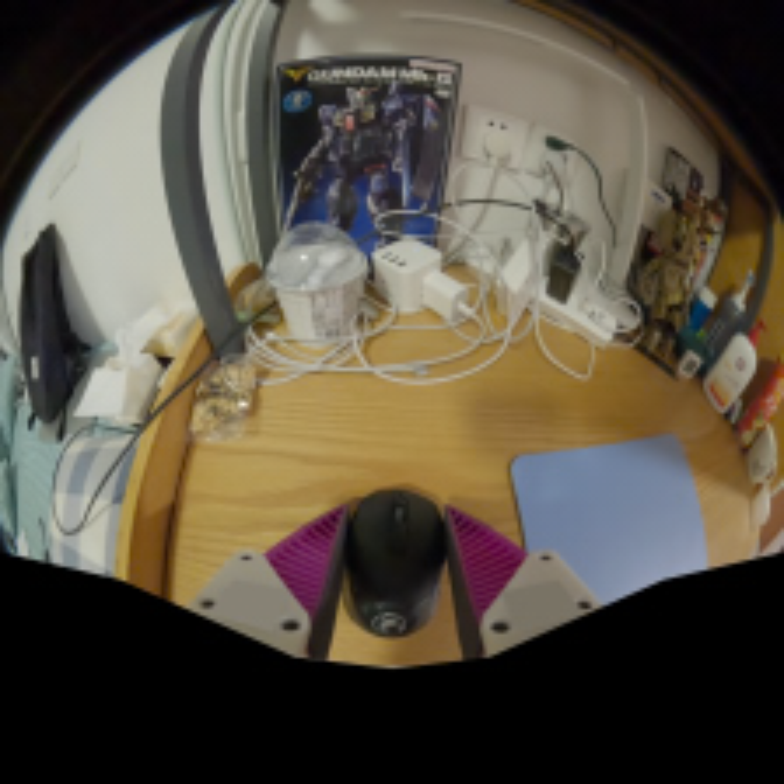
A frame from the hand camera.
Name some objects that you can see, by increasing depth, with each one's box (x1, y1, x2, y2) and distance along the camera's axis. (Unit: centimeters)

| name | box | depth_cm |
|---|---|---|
| clear plastic bag | [189, 354, 256, 441] | 23.8 |
| robot figurine | [284, 84, 444, 231] | 24.4 |
| white plastic cup | [276, 273, 364, 340] | 26.1 |
| white power adapter | [497, 238, 536, 322] | 28.3 |
| white power adapter | [371, 238, 441, 315] | 30.3 |
| white power adapter | [424, 270, 469, 322] | 30.4 |
| white power strip | [539, 273, 616, 346] | 32.4 |

